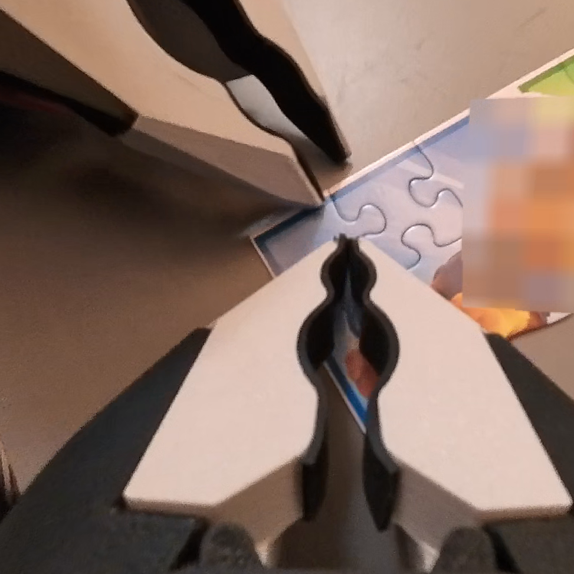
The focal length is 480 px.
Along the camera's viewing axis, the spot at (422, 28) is 17.5 cm out.
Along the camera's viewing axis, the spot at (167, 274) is 16.8 cm out.
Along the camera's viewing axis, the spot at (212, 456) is 7.2 cm out.
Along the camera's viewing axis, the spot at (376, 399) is 7.9 cm out.
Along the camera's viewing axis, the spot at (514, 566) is 5.5 cm out.
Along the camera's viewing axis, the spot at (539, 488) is 6.2 cm out.
